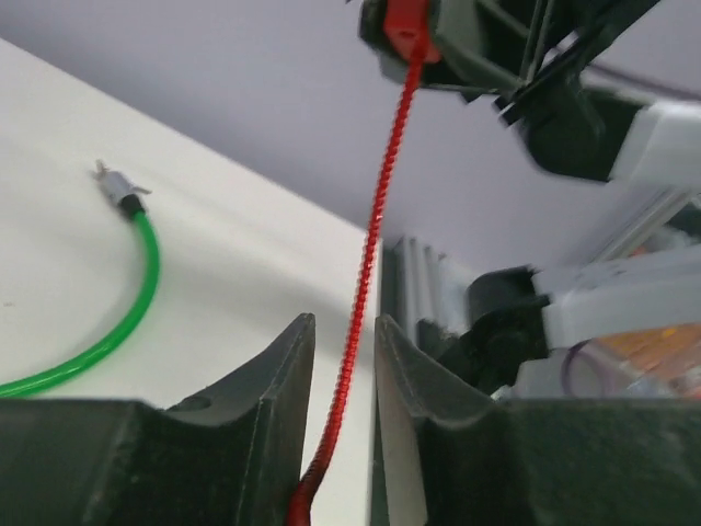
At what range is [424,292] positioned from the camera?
60.2 cm

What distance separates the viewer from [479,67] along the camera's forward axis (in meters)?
0.176

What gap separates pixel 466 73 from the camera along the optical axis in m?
0.184

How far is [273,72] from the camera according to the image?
1.964 ft

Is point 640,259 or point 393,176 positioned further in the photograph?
point 393,176

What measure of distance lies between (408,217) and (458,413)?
0.653 meters

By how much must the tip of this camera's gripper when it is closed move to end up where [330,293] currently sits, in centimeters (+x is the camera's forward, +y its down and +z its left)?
(34.0, 0.9, 2.3)

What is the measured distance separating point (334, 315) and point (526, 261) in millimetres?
425

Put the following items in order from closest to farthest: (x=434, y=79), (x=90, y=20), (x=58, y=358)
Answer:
(x=434, y=79) < (x=58, y=358) < (x=90, y=20)

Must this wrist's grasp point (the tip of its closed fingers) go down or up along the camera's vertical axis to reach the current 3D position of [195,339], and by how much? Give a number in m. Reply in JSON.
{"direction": "down", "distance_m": 0.039}

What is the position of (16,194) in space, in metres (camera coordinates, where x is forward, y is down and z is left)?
(0.367, -0.065, 0.294)

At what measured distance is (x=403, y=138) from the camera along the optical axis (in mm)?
638

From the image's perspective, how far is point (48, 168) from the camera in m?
0.409

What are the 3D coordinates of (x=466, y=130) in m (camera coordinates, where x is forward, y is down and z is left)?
(0.624, -0.203, -0.165)

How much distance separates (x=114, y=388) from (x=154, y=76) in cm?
50.0

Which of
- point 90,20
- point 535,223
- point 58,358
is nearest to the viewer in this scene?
point 58,358

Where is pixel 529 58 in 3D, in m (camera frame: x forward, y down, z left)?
(0.195, -0.098, -0.082)

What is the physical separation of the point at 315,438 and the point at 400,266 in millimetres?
357

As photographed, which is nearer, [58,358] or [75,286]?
[58,358]

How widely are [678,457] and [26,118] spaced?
0.585 m

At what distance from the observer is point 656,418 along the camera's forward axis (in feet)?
0.112

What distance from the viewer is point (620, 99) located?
0.884 ft

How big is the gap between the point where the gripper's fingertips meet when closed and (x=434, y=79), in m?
0.138

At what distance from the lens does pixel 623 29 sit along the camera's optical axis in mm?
259

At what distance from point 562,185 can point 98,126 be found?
651mm

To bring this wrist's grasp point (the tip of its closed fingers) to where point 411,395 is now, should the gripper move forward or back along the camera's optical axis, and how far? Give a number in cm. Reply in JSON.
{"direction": "back", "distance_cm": 7.0}
